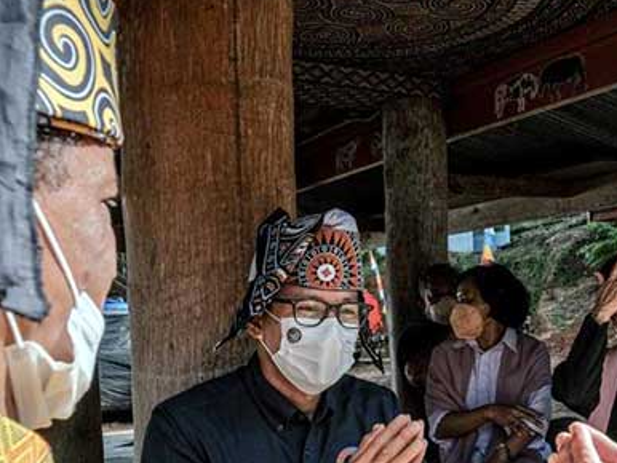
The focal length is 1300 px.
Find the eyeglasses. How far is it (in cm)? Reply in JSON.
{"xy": [323, 310], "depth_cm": 179.8}
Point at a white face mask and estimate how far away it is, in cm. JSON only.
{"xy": [43, 369], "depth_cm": 97.3}
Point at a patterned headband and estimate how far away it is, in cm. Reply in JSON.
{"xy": [301, 259], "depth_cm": 178.1}
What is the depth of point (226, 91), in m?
1.837
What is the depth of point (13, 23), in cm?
87.1
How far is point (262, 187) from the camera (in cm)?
187.3
